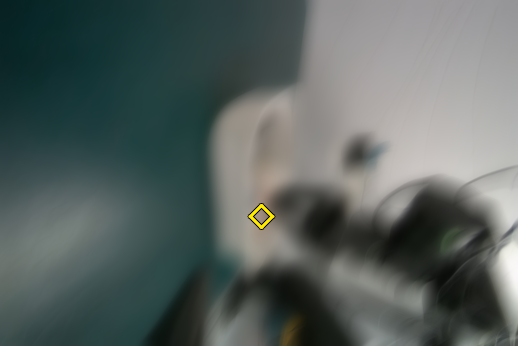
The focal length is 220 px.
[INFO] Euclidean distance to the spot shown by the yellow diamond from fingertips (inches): 12
